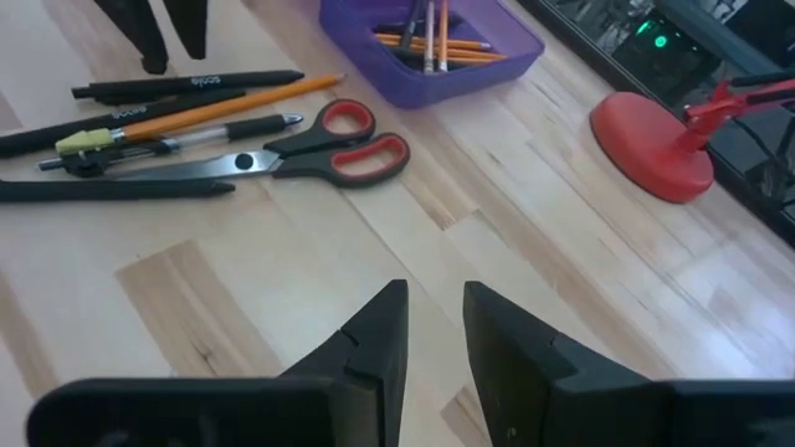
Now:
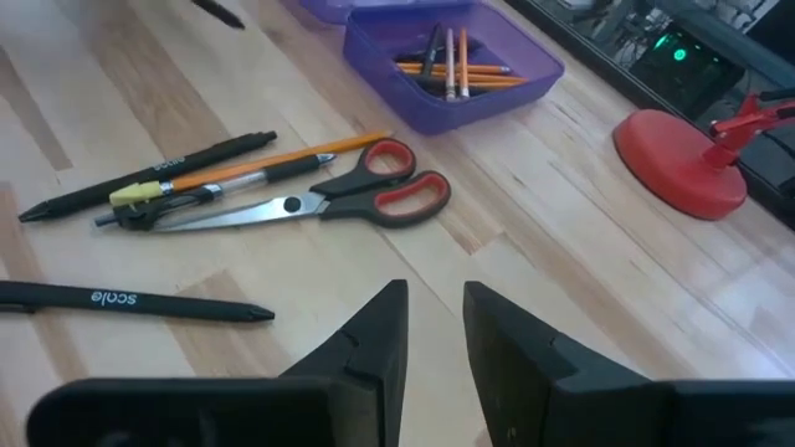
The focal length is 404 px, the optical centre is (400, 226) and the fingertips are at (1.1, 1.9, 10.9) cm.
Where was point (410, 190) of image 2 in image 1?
[368, 151]
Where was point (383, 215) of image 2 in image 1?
[340, 175]
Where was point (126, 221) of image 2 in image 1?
[75, 169]
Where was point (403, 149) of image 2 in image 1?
[362, 110]
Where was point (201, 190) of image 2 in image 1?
[158, 144]
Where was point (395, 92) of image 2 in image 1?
[371, 63]
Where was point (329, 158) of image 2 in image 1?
[296, 120]
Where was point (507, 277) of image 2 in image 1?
[480, 254]
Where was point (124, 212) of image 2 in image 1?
[73, 160]
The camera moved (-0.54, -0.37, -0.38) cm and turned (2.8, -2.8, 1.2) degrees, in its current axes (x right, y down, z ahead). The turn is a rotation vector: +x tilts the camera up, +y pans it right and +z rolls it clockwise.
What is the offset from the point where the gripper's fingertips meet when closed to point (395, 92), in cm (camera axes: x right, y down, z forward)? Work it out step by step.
Match in image 1: (371, 63)
Lens distortion: small
With the camera's turn undone = (371, 63) rotated by (-2.8, 2.8, -1.2) degrees = (388, 86)
Shift in x = 388 - 395 = -7 px, too small to triangulate
Estimated depth ~ 33.8 cm
Right of the camera = (x - centre x) * depth / focal length = (395 - 400) * 33.8 / 404 = -0.4 cm
Down from the camera = (y - centre y) * depth / focal length = (92 - 226) * 33.8 / 404 = -11.2 cm
Offset = (right, down, depth) - fingertips = (-0.4, -11.2, 33.8) - (1.1, 1.9, 10.9) = (-1.5, -13.1, 22.9) cm
Between the fingers? no
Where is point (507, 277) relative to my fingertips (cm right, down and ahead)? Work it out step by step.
Match in image 1: (480, 254)
Lens distortion: small
With the camera's turn undone = (480, 254) rotated by (-2.8, 2.8, -1.2) degrees = (502, 272)
Shift in x = 502 - 507 = -5 px, too small to triangulate
Estimated depth ~ 28.4 cm
Right of the camera = (x - centre x) * depth / focal length = (507 - 400) * 28.4 / 404 = 7.5 cm
Down from the camera = (y - centre y) * depth / focal length = (277 - 226) * 28.4 / 404 = 3.6 cm
Offset = (right, down, depth) - fingertips = (7.5, 3.6, 28.4) - (1.1, 1.9, 10.9) = (6.4, 1.7, 17.5) cm
Between the fingers? no
